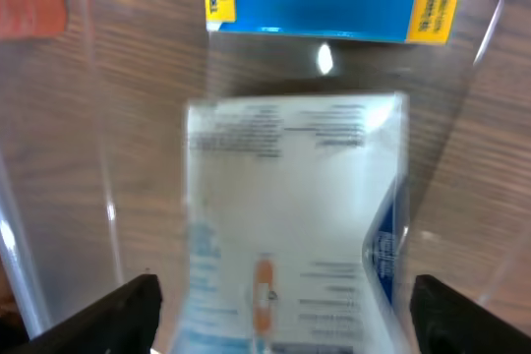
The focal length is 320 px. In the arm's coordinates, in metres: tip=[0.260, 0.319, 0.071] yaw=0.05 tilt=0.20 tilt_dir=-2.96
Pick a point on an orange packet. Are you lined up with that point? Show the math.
Orange packet: pixel (3, 19)
Going straight down, the gripper lands at: (295, 239)
Error right in the picture: about -0.136 m
Error up in the picture: about 0.073 m
Picture right, in the arm's axes = (cos(yaw), sin(yaw)) = (cos(0.05), sin(0.05)) = (0.999, 0.050)
Picture up, in the arm's axes = (-sin(yaw), cos(yaw)) = (-0.050, 0.999)
Move = error right * picture right + error up * picture up = -0.136 * (0.999, 0.050) + 0.073 * (-0.050, 0.999) = (-0.140, 0.066) m
Goal = tip + move = (0.260, 0.319) + (-0.140, 0.066) = (0.120, 0.385) m
Distance to move = sqrt((-0.140)^2 + 0.066^2) = 0.155 m
Lined up (within 0.02 m)? 0.155 >= 0.02, so no
